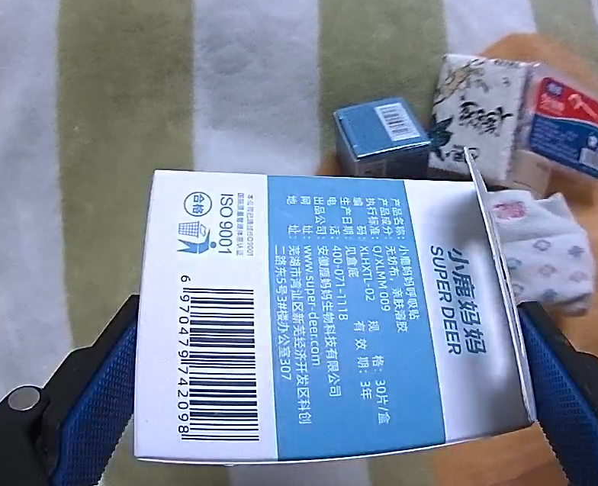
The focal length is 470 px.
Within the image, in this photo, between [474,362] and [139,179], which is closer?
[474,362]

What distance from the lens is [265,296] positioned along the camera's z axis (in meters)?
0.103

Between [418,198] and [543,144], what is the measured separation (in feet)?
0.380

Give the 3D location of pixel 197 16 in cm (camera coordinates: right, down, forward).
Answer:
(-5.3, -11.2, 21.0)

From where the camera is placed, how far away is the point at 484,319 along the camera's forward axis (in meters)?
0.104

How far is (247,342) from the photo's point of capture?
0.098 metres

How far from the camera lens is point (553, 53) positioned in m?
0.220

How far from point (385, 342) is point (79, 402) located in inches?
2.53

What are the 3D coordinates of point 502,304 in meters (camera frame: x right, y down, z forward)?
(0.049, 0.016, 0.106)

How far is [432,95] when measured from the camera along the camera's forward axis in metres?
0.215

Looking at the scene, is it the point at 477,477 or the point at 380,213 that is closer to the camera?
the point at 380,213

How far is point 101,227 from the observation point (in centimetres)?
19.7

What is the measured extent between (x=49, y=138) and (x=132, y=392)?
15.5 cm

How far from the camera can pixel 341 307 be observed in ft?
0.338

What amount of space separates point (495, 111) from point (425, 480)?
0.180 m

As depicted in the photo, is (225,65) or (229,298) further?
(225,65)

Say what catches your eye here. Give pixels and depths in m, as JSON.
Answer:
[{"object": "small patterned sock", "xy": [550, 252], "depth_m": 0.186}, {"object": "flowered blanket", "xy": [30, 54], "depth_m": 0.198}, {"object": "small blue box", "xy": [380, 137], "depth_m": 0.192}]

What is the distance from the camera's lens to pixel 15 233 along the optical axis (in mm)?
192
